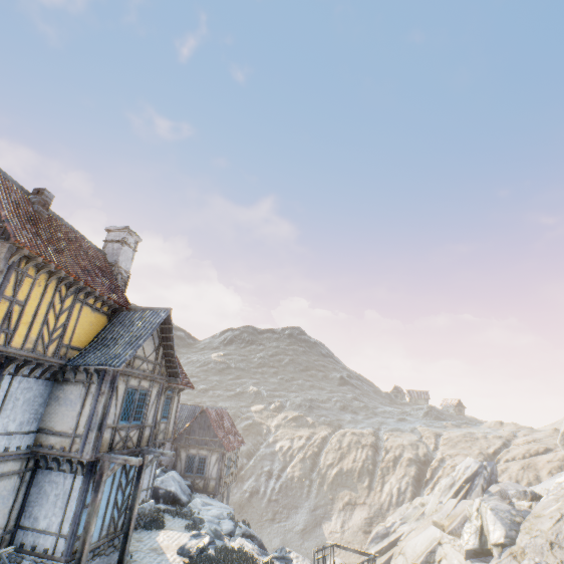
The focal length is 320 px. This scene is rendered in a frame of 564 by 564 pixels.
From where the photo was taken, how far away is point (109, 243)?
17.2 meters

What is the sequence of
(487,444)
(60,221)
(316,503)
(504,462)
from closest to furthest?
(60,221), (316,503), (504,462), (487,444)

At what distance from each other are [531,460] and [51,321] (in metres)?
59.6

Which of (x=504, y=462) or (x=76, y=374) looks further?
(x=504, y=462)

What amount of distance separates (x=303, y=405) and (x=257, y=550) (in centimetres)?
6698

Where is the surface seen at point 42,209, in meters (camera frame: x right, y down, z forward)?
(-9.28, -2.81, 11.99)

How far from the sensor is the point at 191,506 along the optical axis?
19.8 meters

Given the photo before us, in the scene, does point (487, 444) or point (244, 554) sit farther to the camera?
point (487, 444)

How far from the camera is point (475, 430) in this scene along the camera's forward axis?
6874 cm

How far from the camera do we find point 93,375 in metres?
11.8

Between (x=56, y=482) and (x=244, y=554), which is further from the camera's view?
(x=244, y=554)

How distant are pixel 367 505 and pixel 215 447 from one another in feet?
99.9

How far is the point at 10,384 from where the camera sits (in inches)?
397

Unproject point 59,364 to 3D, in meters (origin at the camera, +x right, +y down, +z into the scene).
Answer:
(-8.20, 3.05, 11.51)

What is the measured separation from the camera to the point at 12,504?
10.4 meters

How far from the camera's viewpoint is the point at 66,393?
11690mm

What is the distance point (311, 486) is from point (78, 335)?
4765 cm

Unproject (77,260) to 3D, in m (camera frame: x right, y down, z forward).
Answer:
(-8.34, -0.87, 12.70)

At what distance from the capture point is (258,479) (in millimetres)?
48692

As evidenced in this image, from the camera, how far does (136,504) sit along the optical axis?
12906 mm

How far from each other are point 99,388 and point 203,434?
16.3 meters

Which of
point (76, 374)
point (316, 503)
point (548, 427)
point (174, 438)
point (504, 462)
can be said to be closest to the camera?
point (76, 374)

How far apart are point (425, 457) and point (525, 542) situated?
2979 cm
